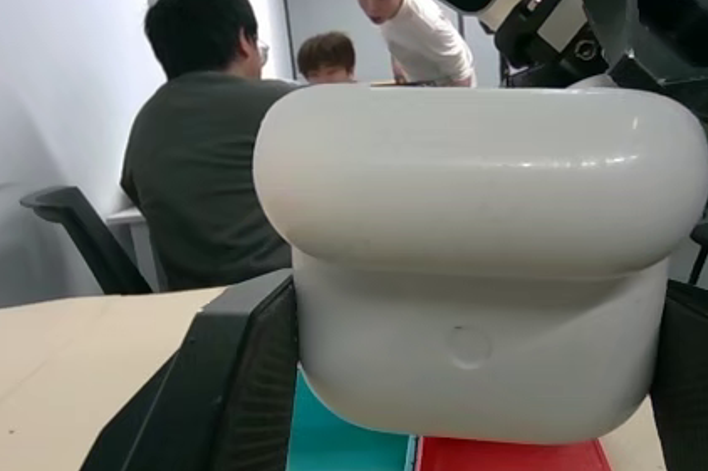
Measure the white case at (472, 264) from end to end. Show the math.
True size ≈ 5.0 cm
Edges: (294, 262), (667, 267)
Apparent size = sqrt((667 - 294)^2 + (267 - 262)^2) = 373 px
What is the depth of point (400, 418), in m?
0.09
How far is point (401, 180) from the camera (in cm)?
7.7
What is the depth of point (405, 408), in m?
0.09
